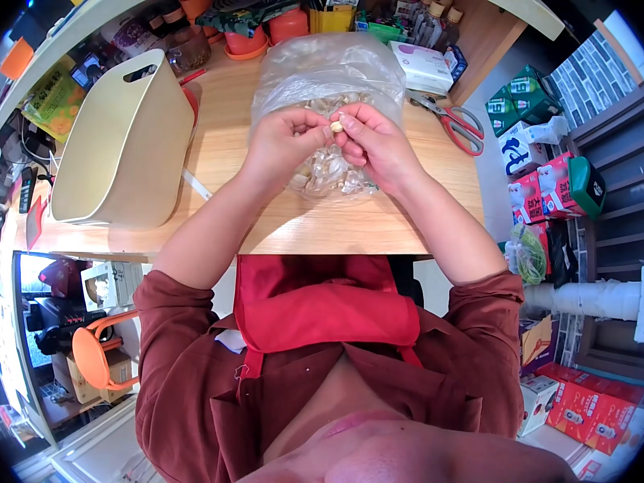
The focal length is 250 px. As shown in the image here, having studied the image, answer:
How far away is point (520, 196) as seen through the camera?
106.2cm

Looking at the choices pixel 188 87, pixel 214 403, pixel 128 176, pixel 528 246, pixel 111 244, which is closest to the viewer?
pixel 214 403

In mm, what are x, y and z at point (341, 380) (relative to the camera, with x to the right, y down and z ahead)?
(19, 130, 204)

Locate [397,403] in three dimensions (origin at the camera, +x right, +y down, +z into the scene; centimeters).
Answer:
(6.6, 13.9, 17.1)

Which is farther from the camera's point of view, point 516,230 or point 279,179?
point 516,230

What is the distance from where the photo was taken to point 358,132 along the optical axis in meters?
0.250

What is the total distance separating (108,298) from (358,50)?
4.166 ft

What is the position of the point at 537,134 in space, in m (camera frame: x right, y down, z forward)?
(1.149, -0.578, 0.834)

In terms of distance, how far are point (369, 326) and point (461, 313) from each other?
0.136 metres

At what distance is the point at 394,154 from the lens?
248mm

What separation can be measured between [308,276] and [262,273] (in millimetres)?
120

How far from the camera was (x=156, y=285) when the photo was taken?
25.1cm

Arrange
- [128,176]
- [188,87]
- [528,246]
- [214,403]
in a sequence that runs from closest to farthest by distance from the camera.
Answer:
[214,403], [128,176], [188,87], [528,246]

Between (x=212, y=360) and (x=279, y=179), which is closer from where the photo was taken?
(x=212, y=360)

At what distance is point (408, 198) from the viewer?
10.90 inches

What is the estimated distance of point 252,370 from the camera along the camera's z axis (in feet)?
0.667

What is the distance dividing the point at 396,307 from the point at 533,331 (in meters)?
1.095

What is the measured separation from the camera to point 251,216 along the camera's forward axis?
0.942ft

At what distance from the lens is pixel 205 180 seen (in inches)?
13.47

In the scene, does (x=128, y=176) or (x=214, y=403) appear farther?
(x=128, y=176)

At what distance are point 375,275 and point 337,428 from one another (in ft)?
1.646

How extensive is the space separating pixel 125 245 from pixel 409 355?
455 millimetres

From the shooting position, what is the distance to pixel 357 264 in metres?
0.624
